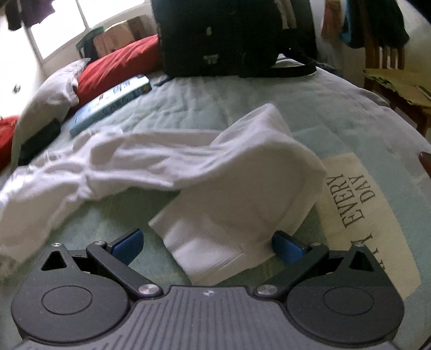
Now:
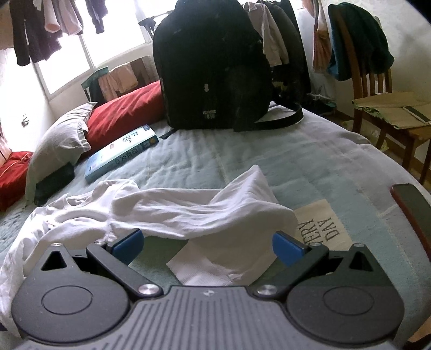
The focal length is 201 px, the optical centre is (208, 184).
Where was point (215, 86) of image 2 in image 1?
[219, 29]
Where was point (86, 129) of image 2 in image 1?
[76, 84]
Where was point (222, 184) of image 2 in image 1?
[225, 126]
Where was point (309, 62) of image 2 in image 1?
[317, 30]
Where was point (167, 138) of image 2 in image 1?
[162, 85]
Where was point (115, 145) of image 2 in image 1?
[105, 96]
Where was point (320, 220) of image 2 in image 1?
[351, 177]
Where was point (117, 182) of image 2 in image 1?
[101, 131]
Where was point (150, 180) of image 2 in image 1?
[138, 125]
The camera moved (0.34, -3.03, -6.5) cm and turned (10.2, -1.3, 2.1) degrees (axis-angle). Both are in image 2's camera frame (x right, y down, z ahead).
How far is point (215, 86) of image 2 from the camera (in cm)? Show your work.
Match in image 1: (219, 29)
Lens distortion: too large to triangulate
Estimated depth ≈ 48.3 cm
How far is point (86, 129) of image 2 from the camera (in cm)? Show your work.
Match in image 1: (76, 84)
Lens distortion: too large to triangulate
Estimated depth ≈ 75.6 cm
